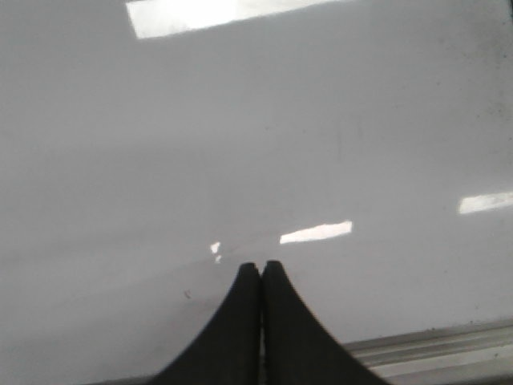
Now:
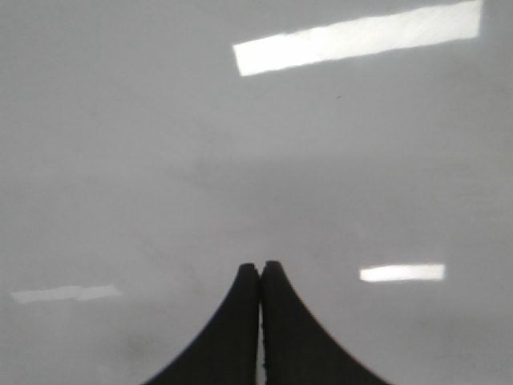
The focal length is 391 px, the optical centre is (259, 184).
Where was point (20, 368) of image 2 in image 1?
out of view
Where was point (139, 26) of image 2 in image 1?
out of view
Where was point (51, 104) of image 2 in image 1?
out of view
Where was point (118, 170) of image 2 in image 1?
out of view
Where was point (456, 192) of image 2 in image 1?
out of view
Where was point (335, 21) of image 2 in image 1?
out of view
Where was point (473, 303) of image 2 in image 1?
[307, 68]
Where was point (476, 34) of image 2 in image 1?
out of view
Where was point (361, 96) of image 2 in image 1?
out of view
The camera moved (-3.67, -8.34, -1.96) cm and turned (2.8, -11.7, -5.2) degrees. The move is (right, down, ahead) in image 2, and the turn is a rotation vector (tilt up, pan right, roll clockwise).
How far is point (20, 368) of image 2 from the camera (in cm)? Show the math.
Same point in image 1: out of view, so can't triangulate
Depth by eye ≈ 20.0 cm
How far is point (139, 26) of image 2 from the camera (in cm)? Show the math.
Same point in image 1: out of view, so can't triangulate
Depth by eye ≈ 19.9 cm
